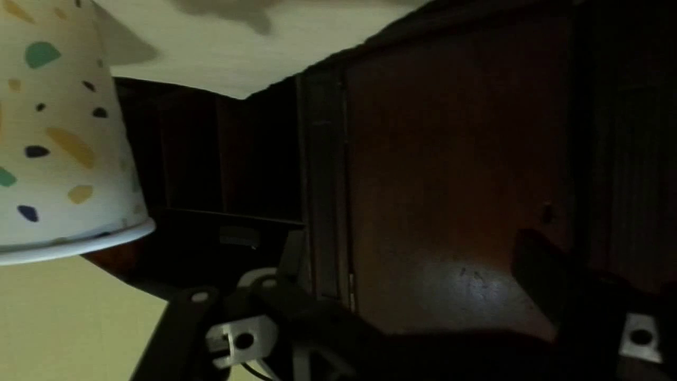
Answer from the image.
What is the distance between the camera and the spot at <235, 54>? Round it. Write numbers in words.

eleven inches

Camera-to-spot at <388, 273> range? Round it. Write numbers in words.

eleven inches

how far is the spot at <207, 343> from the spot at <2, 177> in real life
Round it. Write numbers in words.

five inches

